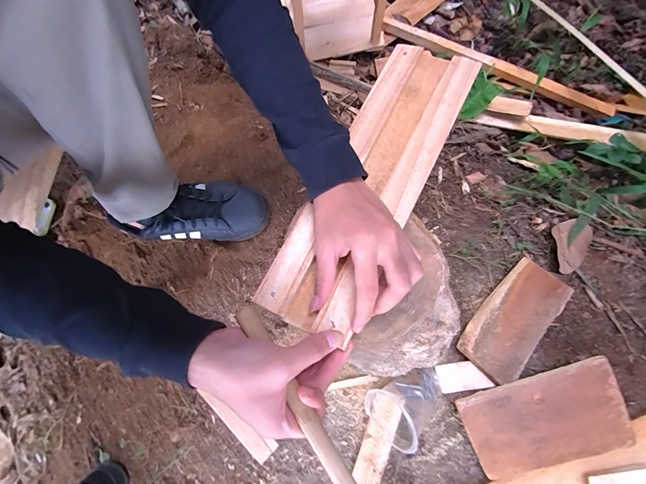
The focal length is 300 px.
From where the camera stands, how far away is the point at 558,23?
0.824 meters

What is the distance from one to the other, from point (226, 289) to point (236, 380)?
283mm

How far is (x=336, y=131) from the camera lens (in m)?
0.297

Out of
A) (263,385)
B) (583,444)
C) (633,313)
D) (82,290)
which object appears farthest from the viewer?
(633,313)

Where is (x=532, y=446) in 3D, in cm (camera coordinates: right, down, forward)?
(26.2, 25.6, 37.1)

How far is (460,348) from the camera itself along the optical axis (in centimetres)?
41.1

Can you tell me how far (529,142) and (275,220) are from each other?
0.593 m

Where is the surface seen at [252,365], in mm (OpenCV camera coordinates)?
(-56, 97, 233)

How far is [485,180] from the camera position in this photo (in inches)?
22.93

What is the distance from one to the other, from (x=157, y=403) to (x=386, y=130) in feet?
1.913

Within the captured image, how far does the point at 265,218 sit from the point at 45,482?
751mm

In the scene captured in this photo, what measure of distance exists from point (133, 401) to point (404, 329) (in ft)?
1.770

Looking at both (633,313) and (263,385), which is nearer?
(263,385)

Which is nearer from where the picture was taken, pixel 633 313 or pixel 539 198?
pixel 633 313

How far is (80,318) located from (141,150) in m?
0.171

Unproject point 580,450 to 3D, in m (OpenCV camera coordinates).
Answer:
(0.316, 0.256, 0.363)

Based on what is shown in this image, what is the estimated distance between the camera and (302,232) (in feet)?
1.072

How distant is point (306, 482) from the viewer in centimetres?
43.3

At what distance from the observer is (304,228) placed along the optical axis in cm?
32.8

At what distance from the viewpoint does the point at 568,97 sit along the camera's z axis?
0.788 m

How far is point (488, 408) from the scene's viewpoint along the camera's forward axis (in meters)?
0.375

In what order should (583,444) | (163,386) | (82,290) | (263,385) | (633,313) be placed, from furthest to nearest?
(163,386) > (633,313) > (583,444) > (82,290) > (263,385)

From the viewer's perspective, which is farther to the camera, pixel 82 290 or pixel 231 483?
pixel 231 483
